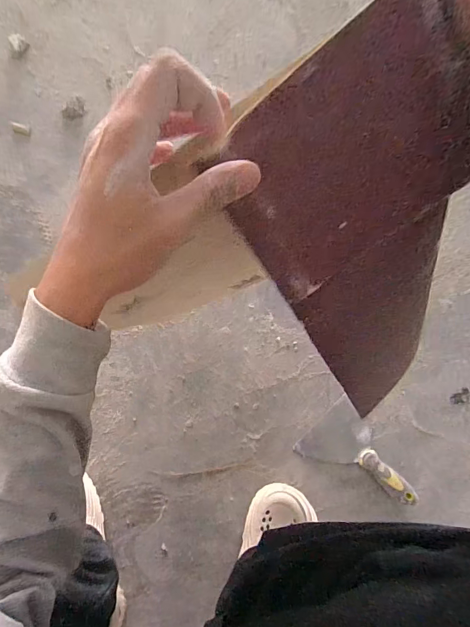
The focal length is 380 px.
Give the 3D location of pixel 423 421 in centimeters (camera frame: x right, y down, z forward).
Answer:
(30.1, 19.2, 65.6)

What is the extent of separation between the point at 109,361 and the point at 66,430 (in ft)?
1.275

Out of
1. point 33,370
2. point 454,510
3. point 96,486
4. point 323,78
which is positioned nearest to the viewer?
point 33,370

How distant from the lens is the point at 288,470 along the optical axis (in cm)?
60.5

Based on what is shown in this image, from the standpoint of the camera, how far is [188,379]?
613 millimetres

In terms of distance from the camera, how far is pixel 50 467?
0.692ft

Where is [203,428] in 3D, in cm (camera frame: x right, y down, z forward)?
(-5.4, 19.8, 59.9)

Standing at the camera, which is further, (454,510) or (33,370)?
(454,510)

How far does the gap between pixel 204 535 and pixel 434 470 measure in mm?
391

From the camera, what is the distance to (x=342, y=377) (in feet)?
1.117

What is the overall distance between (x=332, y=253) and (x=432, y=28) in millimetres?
104

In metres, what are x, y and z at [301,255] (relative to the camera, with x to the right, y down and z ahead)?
(0.038, -0.030, 0.260)

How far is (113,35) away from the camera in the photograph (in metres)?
0.713

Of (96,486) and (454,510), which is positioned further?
(454,510)

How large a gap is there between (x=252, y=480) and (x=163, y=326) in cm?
29.4

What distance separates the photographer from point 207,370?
2.040 feet

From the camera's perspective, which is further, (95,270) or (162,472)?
(162,472)

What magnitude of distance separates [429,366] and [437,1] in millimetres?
569

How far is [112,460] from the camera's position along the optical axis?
555 mm

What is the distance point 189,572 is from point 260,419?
27.7 centimetres

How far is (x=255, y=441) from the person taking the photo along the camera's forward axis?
60.9 centimetres

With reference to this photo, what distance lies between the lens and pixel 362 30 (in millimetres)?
214

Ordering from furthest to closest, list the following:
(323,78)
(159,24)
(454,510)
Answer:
(159,24) → (454,510) → (323,78)
